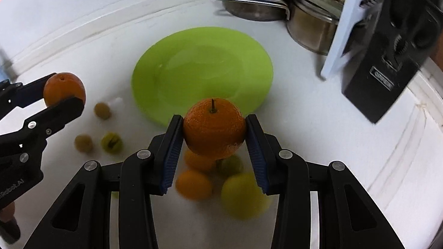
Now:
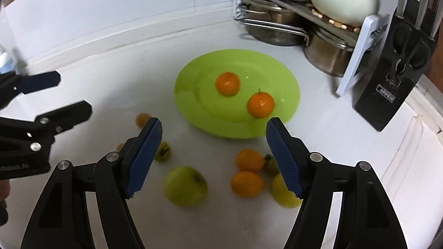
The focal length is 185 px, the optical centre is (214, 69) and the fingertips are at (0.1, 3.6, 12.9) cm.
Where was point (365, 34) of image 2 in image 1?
[352, 2]
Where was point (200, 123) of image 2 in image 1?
[160, 113]
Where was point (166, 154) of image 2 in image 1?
[116, 146]
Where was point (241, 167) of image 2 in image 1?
[191, 166]
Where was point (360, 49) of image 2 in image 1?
[346, 21]
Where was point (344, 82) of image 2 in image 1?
[329, 62]
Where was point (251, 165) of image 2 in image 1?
[202, 164]
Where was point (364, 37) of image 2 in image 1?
[351, 6]
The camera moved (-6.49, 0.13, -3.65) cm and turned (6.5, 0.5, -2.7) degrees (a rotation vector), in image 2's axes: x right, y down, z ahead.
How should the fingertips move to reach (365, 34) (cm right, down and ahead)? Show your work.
Match in image 1: (352, 2)
Lens distortion: too large to triangulate
Depth ≈ 20.7 cm
Right of the camera ≈ 22.9 cm
Down from the camera ≈ -5.3 cm
Offset = (right, down, depth) - fingertips = (22.9, -5.3, 20.7) - (0.1, 3.6, 12.9) = (22.8, -8.9, 7.8) cm
Between the fingers? no
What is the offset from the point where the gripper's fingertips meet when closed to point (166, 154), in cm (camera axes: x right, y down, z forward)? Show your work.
Match in image 1: (116, 146)
Lens distortion: too large to triangulate
Depth ≈ 21.8 cm
Right of the camera ≈ -6.2 cm
Down from the camera ≈ 11.1 cm
Offset = (right, down, depth) - fingertips = (-6.2, 11.1, 21.8) - (0.1, 3.6, 12.9) = (-6.3, 7.5, 8.9) cm
Between the fingers? no
